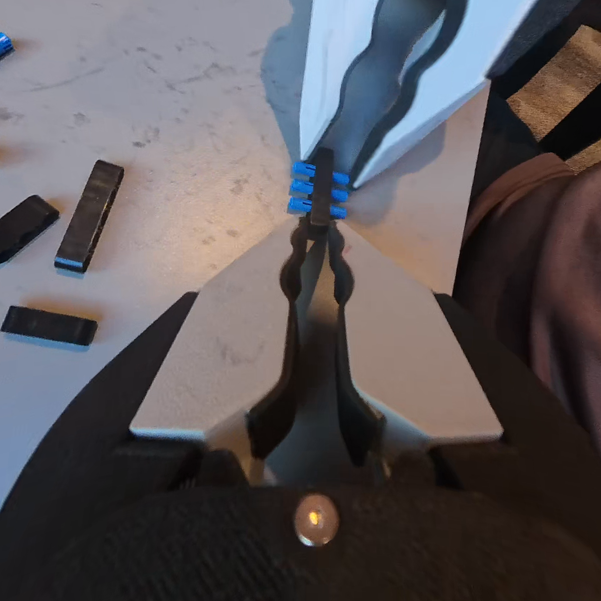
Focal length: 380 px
The spot at (406,95) has a depth from the camera of 13.3 cm.
The spot at (503,176) sits 30.2 cm from the camera.
In camera coordinates, the spot at (314,270) has a depth of 15.2 cm.
Comparing how far the spot at (504,579) and the spot at (59,347) are from the camera, the nearer is the spot at (504,579).
Measured from the camera, the spot at (13,577) is 5.5 cm away.
The 3D distance between the spot at (504,579) and the spot at (190,429) comes to 4.9 cm.
